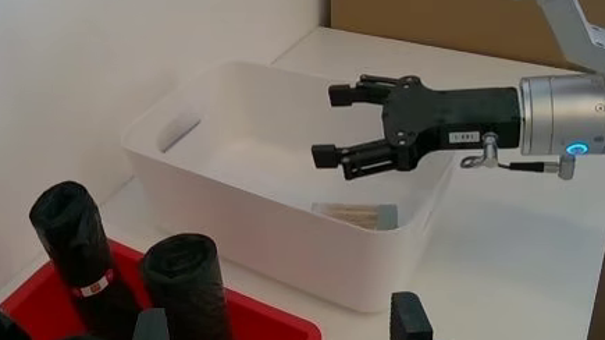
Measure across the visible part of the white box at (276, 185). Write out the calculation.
Real size ≈ 21.6 cm
Edge pixels: (245, 264), (320, 78)
Size in the image = √((320 - 245)² + (264 - 78)²) = 201 px
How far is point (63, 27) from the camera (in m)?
0.537
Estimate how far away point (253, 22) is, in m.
0.825
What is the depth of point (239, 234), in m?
0.500
